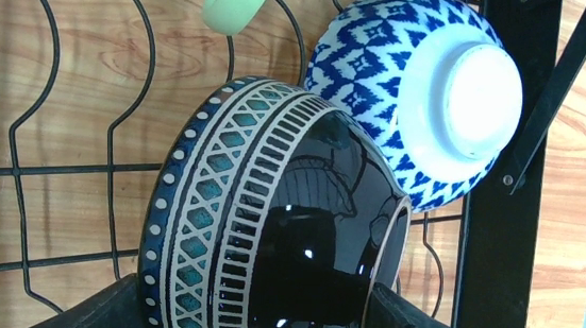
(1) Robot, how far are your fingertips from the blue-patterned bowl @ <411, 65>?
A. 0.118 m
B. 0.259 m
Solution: A
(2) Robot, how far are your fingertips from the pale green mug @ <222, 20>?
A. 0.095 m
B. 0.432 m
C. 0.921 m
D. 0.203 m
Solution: A
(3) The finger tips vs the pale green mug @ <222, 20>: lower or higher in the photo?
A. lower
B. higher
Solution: A
